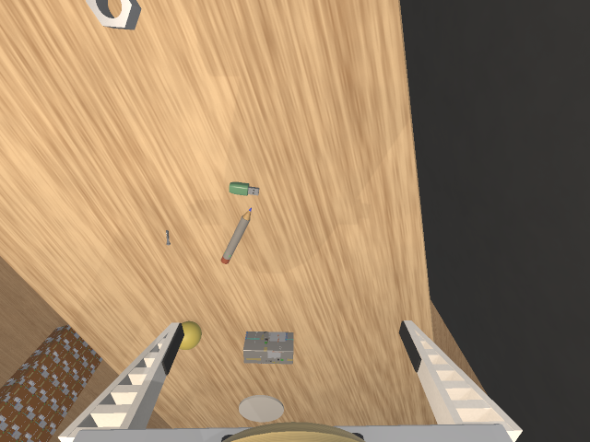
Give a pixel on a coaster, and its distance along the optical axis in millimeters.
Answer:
(261, 408), 535 millimeters

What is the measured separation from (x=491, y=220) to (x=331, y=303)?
0.316 meters

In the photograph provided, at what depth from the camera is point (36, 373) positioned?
1212mm

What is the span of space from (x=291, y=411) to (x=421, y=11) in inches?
31.65

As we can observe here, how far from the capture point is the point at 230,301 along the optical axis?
0.408 m

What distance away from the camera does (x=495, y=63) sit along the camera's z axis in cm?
36.8

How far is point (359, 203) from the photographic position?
333 millimetres

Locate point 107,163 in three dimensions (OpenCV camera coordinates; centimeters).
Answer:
(-20.8, -6.4, 30.8)

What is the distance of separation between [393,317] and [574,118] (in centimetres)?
31.8

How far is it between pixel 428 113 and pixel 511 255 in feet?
1.109

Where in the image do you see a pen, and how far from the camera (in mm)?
[236, 237], 342 mm

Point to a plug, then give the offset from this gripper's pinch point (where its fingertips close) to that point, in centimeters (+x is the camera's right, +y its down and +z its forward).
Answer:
(242,189), offset (-5.7, -8.4, 18.3)

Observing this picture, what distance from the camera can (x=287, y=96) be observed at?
277 mm

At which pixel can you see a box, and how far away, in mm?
(268, 347), 413 mm

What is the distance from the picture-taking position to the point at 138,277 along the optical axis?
15.18 inches

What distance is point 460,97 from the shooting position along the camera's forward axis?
0.470 meters

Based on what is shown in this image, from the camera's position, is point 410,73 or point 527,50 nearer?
point 527,50

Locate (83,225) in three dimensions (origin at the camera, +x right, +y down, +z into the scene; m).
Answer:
(-0.263, 0.005, 0.346)

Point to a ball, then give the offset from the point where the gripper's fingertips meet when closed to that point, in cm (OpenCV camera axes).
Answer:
(191, 335), offset (-14.7, 11.5, 27.0)

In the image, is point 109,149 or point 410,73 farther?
point 410,73

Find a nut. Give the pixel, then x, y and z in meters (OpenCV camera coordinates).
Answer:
(122, 21), at (-0.145, -0.167, 0.233)

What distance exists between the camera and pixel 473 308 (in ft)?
2.145
